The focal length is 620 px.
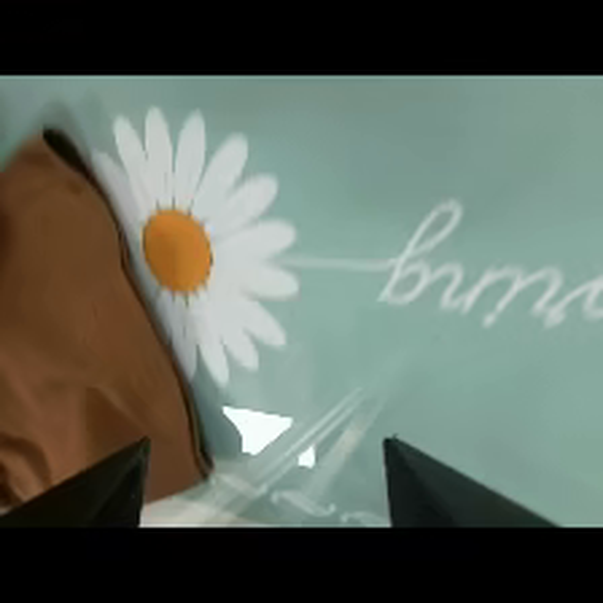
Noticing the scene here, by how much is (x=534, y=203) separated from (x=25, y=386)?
0.861ft

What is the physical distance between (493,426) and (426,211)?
0.081 m

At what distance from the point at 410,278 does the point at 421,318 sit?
15 millimetres

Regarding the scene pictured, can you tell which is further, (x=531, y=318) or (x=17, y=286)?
(x=17, y=286)

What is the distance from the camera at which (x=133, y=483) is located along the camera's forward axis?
0.176 metres

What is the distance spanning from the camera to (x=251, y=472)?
0.299 metres

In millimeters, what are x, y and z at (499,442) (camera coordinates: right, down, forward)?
(86, 39, 223)

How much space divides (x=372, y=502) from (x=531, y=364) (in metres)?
0.095

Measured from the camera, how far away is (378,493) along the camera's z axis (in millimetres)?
262

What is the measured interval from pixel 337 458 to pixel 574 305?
4.60 inches

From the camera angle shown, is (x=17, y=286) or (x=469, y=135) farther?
(x=17, y=286)

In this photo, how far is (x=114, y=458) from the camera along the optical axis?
0.571 feet

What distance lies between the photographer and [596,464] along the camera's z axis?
207 millimetres

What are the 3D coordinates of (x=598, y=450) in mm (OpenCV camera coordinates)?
(112, 38, 205)

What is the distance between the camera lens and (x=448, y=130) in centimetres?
19.9

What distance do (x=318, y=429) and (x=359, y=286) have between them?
7.0 cm

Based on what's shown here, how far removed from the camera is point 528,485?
0.223 m

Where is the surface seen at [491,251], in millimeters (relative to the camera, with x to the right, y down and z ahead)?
(75, -27, 201)

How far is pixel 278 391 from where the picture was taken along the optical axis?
0.271 meters

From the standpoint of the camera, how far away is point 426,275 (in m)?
0.216

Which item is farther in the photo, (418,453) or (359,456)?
(359,456)
